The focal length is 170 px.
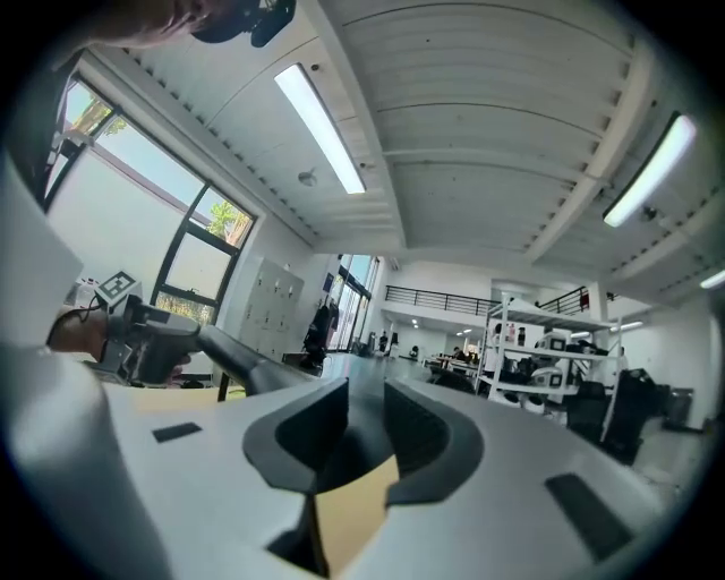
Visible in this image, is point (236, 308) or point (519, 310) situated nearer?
point (519, 310)

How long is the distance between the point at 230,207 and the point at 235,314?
1580 millimetres

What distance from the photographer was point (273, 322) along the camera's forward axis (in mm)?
2241

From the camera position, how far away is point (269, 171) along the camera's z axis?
5.769ft

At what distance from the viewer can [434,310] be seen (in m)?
4.63

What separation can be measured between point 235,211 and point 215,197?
36.1 centimetres

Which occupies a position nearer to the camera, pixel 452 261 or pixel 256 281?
pixel 256 281

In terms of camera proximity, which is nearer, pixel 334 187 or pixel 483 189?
pixel 483 189

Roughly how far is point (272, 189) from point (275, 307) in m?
1.75

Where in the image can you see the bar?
(245,360)

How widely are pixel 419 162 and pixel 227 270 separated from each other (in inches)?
110.24

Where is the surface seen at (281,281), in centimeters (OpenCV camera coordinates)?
(-117.5, -19.1, 228.4)

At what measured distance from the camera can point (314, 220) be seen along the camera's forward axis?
9.050 ft

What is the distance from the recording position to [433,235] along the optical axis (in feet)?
7.70

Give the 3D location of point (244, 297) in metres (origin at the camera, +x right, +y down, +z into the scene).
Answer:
(-1.512, 0.030, 1.892)

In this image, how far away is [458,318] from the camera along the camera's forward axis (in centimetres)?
445.3

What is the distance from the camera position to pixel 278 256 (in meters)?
2.66

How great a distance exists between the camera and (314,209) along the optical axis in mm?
2438
